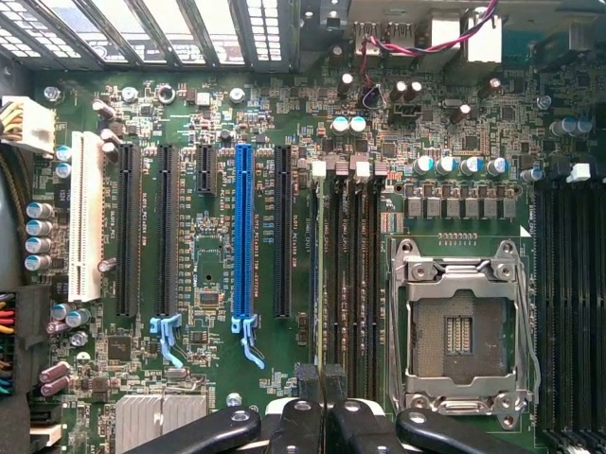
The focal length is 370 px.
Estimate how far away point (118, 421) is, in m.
0.19
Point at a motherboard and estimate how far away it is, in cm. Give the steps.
Location: (253, 226)
Edges: (27, 259), (536, 256)
Span in pixels = sqrt((536 - 27)**2 + (259 - 256)**2) = 509 px
Physical span ~ 27.4 cm
Distance from the camera = focal length * physical span / span in pixels = 370 * 27.4 / 509 = 19.9 cm
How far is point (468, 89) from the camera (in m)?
0.21
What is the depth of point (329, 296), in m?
0.20
